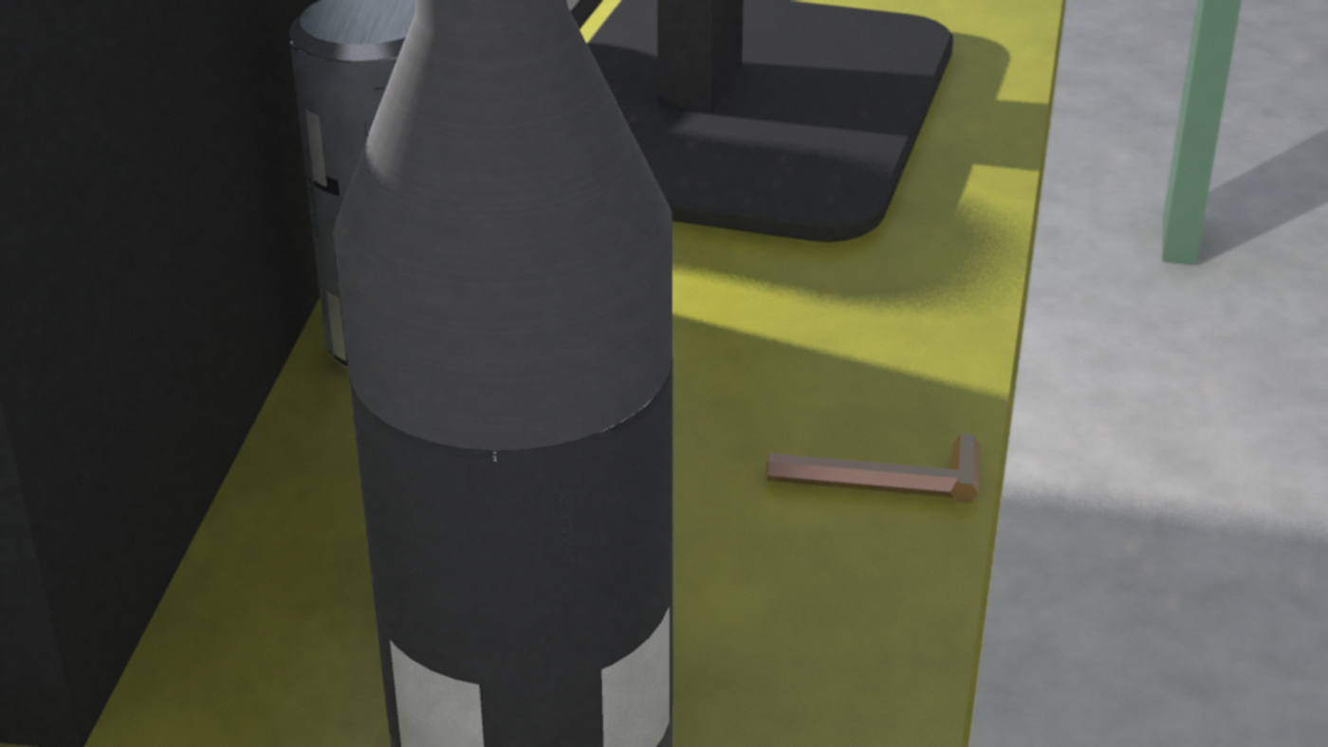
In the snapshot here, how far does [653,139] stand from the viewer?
858 millimetres

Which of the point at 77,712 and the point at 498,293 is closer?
the point at 498,293

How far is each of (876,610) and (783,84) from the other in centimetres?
35.8

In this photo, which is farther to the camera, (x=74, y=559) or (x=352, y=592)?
(x=352, y=592)

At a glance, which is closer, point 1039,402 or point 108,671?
point 108,671

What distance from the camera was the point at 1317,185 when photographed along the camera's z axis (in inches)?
99.71

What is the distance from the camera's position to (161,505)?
61.3 cm

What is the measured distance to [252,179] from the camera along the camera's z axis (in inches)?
26.69

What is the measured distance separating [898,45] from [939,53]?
0.067 feet

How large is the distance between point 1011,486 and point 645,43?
1152 millimetres

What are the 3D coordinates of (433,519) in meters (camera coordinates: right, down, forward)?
(-0.052, 0.033, 0.445)

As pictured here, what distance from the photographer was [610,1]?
1009 mm

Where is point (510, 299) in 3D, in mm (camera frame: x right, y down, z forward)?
(-32, -16, 410)

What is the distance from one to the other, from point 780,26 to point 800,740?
48.1 cm

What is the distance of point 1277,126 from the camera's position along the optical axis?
2672 mm

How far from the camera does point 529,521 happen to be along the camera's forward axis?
441 millimetres

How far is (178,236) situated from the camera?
0.611 metres
